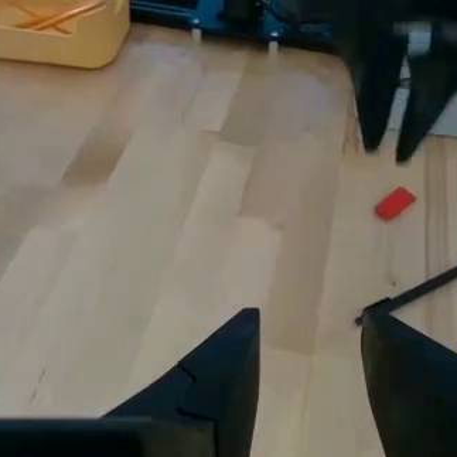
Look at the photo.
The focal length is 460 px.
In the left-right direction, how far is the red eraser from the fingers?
12.4 centimetres right.
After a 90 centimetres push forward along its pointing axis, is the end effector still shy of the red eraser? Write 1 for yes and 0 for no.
0
